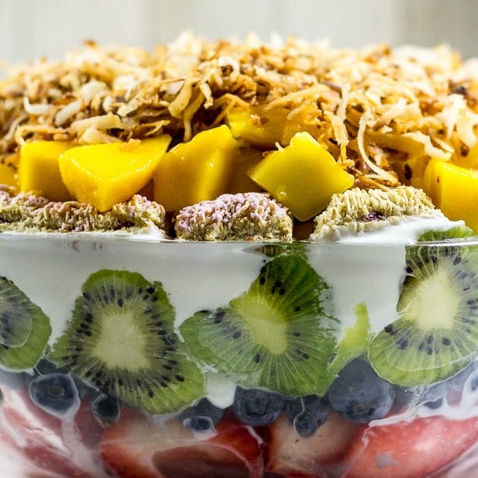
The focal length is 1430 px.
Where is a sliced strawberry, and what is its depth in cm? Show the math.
Position in the image: (184, 458)
Endpoints: (101, 445), (262, 469)
Size in the image = √((262 − 101)² + (469 − 445)²) = 163 px
Real size ≈ 4.3 cm
Depth = focal length × real size ÷ size in the image = 1430 × 4.3 ÷ 163 = 37.7 cm
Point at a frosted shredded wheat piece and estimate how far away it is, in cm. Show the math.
Position in the image: (371, 210)
Endpoints: (315, 221), (429, 198)
Size in the image = √((429 − 315)² + (221 − 198)²) = 116 px
Real size ≈ 2.9 cm
Depth = focal length × real size ÷ size in the image = 1430 × 2.9 ÷ 116 = 35.8 cm
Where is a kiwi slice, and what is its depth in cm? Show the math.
Position in the image: (269, 331)
Endpoints: (195, 355), (329, 314)
Size in the image = √((329 − 195)² + (355 − 314)²) = 140 px
Real size ≈ 3.5 cm
Depth = focal length × real size ÷ size in the image = 1430 × 3.5 ÷ 140 = 35.8 cm
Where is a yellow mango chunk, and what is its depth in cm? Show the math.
Position in the image: (111, 170)
Endpoints: (64, 183), (163, 154)
Size in the image = √((163 − 64)² + (183 − 154)²) = 103 px
Real size ≈ 2.6 cm
Depth = focal length × real size ÷ size in the image = 1430 × 2.6 ÷ 103 = 36.1 cm
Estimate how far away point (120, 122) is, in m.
0.383
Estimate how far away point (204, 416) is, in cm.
36.3
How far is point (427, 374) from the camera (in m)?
0.364
